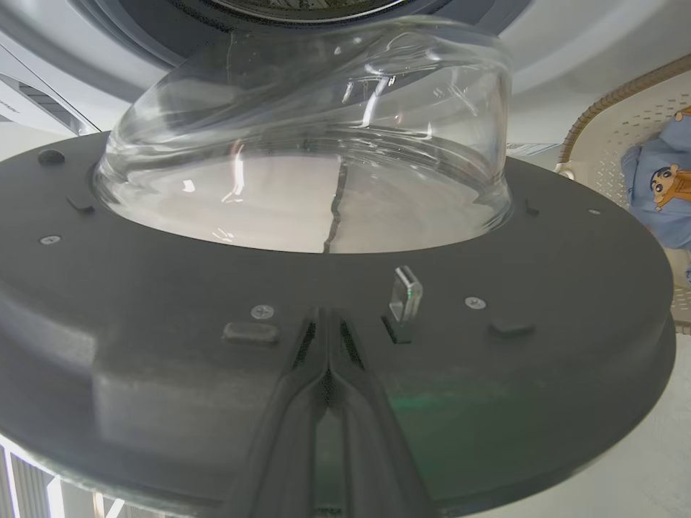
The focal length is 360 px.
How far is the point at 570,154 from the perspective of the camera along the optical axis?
1.434 feet

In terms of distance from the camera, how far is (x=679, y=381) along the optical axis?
17.67 inches

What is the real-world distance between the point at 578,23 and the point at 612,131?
0.674ft

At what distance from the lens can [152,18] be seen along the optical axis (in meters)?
0.281

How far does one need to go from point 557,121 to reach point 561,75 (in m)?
0.148

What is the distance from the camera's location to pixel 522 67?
33.2cm

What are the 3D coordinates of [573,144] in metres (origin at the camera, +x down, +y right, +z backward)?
(-0.132, 0.262, -0.431)

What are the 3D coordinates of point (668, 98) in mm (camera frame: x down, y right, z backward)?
(-155, 313, -360)

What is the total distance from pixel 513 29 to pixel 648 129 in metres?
0.253

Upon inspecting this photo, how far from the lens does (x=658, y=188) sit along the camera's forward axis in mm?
407

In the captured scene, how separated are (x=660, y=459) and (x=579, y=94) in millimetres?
457

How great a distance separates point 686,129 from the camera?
1.243ft

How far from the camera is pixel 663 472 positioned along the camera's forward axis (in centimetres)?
46.1

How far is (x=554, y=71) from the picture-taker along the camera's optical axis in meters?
0.332

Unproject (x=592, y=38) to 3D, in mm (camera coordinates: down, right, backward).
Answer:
(-168, 188, -280)

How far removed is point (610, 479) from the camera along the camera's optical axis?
1.729ft
